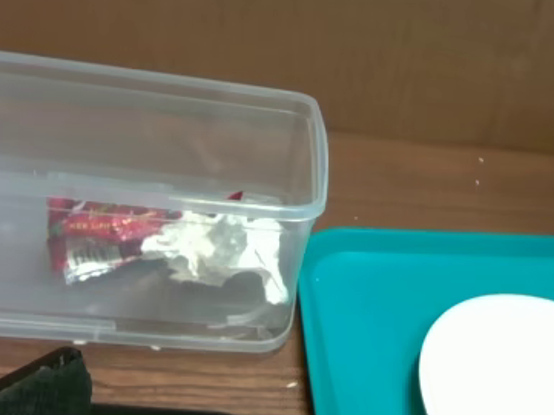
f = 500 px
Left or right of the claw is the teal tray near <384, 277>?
Right
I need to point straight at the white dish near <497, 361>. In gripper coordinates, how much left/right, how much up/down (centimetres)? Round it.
11 centimeters to the right, 16 centimeters down
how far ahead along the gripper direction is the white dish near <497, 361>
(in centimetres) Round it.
17 centimeters
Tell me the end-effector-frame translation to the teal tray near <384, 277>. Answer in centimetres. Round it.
4 centimeters to the right, 15 centimeters down, 25 centimeters forward
